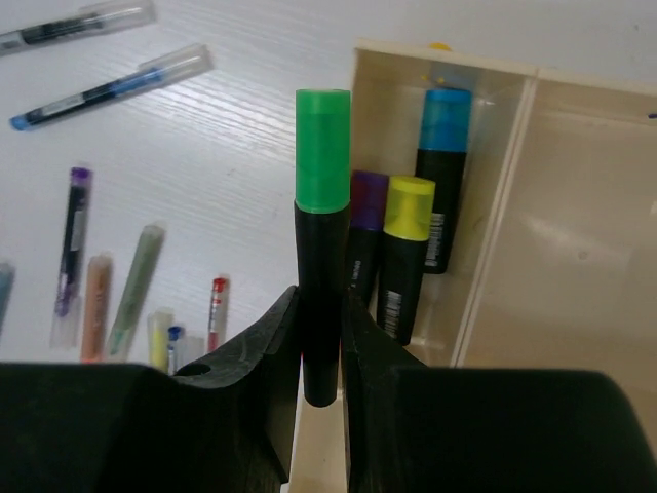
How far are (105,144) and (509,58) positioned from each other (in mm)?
257

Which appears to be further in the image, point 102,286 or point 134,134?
point 102,286

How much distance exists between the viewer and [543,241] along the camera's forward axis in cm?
24.3

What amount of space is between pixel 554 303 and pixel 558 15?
0.166 m

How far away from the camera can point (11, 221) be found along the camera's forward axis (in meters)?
0.289

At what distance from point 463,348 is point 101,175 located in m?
0.254

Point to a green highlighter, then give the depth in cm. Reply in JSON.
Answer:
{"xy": [322, 185], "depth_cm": 11.1}

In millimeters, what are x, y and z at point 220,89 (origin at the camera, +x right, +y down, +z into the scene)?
(-72, -95, 248)

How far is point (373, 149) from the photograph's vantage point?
0.243 metres

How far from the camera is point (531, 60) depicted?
0.732ft

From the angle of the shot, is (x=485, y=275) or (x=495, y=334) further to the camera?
(x=495, y=334)

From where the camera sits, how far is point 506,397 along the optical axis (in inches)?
1.30

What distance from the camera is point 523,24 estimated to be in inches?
8.64

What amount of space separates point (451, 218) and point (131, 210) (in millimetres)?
211

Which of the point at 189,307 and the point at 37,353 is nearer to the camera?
the point at 189,307

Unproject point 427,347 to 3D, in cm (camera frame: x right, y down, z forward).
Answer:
(5.9, 6.8, 26.3)

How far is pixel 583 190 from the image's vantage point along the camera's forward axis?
23.4 cm

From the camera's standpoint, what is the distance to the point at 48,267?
0.294m
